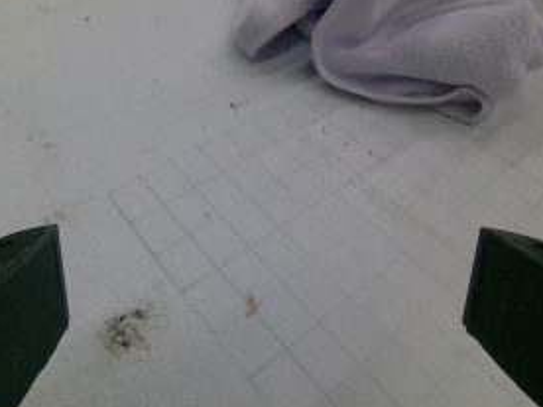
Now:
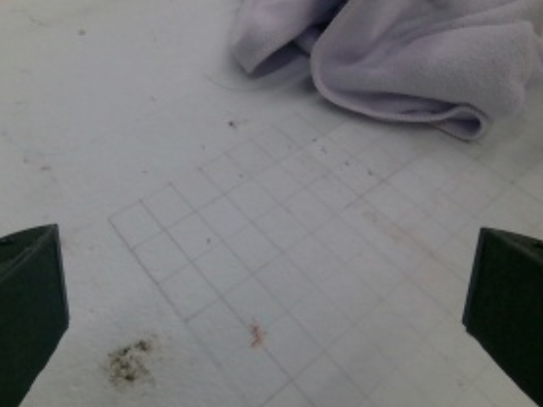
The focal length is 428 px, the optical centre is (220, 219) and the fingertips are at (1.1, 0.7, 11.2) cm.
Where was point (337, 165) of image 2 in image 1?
[337, 146]
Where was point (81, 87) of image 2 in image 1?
[85, 70]
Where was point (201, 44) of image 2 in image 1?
[204, 30]
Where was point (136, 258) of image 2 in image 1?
[135, 231]
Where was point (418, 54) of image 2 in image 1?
[418, 35]
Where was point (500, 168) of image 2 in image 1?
[501, 149]
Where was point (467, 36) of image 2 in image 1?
[468, 17]
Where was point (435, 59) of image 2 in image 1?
[436, 41]
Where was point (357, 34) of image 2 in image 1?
[357, 17]
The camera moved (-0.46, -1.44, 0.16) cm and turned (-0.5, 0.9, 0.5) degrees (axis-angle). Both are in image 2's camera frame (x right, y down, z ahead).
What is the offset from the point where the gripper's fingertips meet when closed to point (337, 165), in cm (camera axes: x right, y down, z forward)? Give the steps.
Match in image 1: (337, 146)
Lens distortion: small
With the camera's turn undone = (337, 146) rotated by (0.5, -0.9, -0.5) degrees = (329, 141)
Disparity in y = 141 - 165 = -24 px
Pixels from centre = 141 - 219 = -78 px
Depth = (focal length × move down - pixels from centre × move ahead) / disparity = (428 × (-1.44) - (-78) × 0.16) / (-24) = (-616.32 - (-12.48)) / (-24) = -603.84 / (-24) = 25.2 cm
Right of the camera = (x - centre x) × depth / focal length = (337 - 220) × 25.2 / 428 = 6.9 cm
Down from the camera = (y - centre y) × depth / focal length = (165 - 219) × 25.2 / 428 = -3.2 cm
From the fingertips = (right, down, depth) - fingertips = (6.9, -3.2, 25.2) - (1.1, 0.7, 11.2) = (5.8, -3.9, 14.0) cm
Would closing now pinch that exact spot? no
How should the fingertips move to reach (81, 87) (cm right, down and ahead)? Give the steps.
Match in image 1: (85, 70)
Lens distortion: small
With the camera's turn undone = (85, 70) rotated by (0.5, -0.9, -0.5) degrees = (76, 66)
Disparity in y = 66 - 87 = -21 px
Pixels from centre = 66 - 219 = -153 px
Depth = (focal length × move down - pixels from centre × move ahead) / disparity = (428 × (-1.44) - (-153) × 0.16) / (-21) = (-616.32 - (-24.48)) / (-21) = -591.84 / (-21) = 28.2 cm
Right of the camera = (x - centre x) × depth / focal length = (81 - 220) × 28.2 / 428 = -9.2 cm
Down from the camera = (y - centre y) × depth / focal length = (87 - 219) × 28.2 / 428 = -8.7 cm
From the fingertips = (right, down, depth) - fingertips = (-9.2, -8.7, 28.2) - (1.1, 0.7, 11.2) = (-10.3, -9.4, 17.0) cm
Would closing now pinch that exact spot? no
